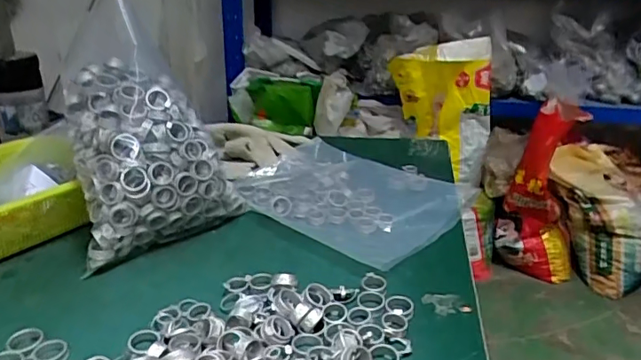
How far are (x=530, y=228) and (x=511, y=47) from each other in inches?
25.81

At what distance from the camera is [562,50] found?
1.760 m

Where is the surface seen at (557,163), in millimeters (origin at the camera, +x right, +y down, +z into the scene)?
(845, -59, 1784)

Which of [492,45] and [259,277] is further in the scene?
[492,45]

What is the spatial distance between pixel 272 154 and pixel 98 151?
1.024ft

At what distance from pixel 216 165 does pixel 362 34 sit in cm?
177.1

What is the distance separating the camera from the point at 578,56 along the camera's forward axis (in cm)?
174.9

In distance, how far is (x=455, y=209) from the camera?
0.630m

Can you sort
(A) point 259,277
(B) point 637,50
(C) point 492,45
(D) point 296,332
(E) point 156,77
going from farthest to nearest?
1. (B) point 637,50
2. (C) point 492,45
3. (E) point 156,77
4. (A) point 259,277
5. (D) point 296,332

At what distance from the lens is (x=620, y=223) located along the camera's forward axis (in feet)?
5.496

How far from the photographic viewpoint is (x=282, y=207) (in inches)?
26.41

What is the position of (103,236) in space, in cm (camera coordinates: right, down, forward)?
(-22.7, 5.9, 54.8)

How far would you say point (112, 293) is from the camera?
52.8cm

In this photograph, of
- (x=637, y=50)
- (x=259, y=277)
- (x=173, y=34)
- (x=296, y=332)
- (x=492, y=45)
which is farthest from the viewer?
(x=637, y=50)

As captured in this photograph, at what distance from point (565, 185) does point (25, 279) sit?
171.5 centimetres

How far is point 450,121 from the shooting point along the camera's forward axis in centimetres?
169.1

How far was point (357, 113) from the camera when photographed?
1943 millimetres

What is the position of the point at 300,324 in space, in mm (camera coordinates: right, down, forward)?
(-17, 126, 451)

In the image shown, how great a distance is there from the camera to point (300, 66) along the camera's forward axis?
2.429 meters

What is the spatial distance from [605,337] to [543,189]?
483mm

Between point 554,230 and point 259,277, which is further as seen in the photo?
point 554,230

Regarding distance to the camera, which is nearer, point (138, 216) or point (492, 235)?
point (138, 216)

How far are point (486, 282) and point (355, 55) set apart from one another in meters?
1.095
